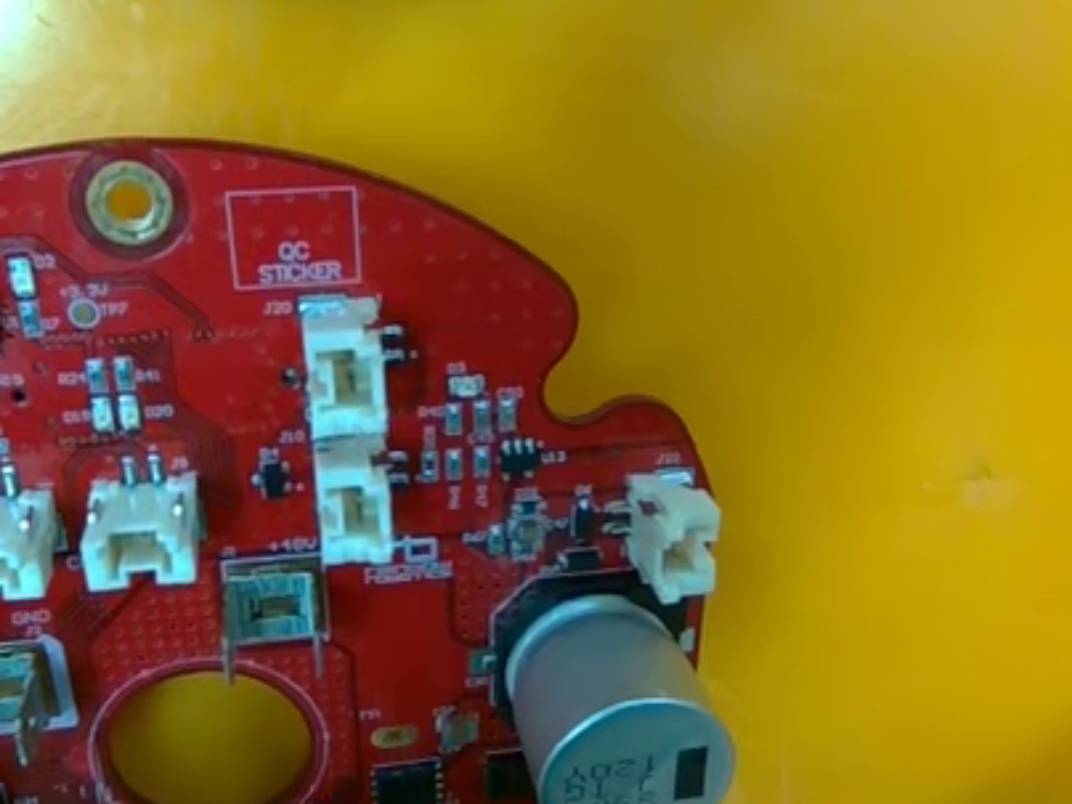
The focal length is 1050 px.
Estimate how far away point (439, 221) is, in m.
0.082
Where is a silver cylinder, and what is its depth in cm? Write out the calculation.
Pixel: (608, 720)
Opposite edges: (530, 768), (696, 679)
Size in pixels = sqrt((696 - 530)^2 + (768 - 679)^2) = 188 px
Physical size ≈ 1.6 cm
Depth = focal length * physical size / size in pixels = 1050 * 1.6 / 188 = 8.9 cm
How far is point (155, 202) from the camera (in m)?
0.078
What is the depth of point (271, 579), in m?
0.090
